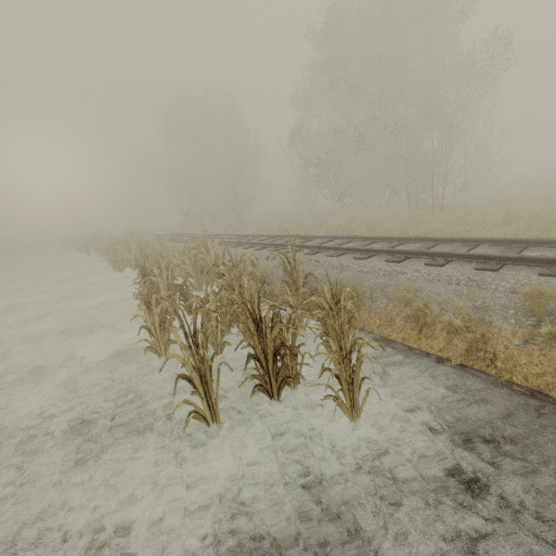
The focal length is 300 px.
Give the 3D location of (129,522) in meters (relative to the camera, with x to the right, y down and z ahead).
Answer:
(-1.48, 2.44, 3.07)

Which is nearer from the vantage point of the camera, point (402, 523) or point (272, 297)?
point (402, 523)

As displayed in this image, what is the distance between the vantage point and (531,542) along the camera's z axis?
231 centimetres

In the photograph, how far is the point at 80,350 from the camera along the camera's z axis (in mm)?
7436

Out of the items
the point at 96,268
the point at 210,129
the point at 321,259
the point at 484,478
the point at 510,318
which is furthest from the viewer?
the point at 210,129

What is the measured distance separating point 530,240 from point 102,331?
1100cm

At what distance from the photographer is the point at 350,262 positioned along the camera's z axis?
7.95 m

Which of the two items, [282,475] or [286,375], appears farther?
[286,375]

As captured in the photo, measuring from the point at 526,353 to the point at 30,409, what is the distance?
7.79 m

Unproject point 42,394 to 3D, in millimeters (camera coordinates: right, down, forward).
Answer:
(-4380, 2168, 5677)

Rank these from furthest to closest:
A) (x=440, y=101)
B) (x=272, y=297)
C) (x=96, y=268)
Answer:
(x=96, y=268) → (x=440, y=101) → (x=272, y=297)

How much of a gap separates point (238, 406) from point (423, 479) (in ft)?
8.32

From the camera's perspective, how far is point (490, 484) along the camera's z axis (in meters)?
2.76

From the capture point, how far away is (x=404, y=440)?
3378mm

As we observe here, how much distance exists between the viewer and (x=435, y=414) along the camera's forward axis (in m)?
3.61

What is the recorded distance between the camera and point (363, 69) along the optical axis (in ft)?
59.6

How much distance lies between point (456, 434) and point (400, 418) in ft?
1.96

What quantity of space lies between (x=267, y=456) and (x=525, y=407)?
304 cm

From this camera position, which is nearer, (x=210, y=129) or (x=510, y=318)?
(x=510, y=318)

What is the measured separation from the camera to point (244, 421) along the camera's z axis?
4.12 meters

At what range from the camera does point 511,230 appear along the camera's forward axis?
374 inches

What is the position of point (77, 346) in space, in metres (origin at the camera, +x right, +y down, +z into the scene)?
(-5.09, 1.73, 7.70)
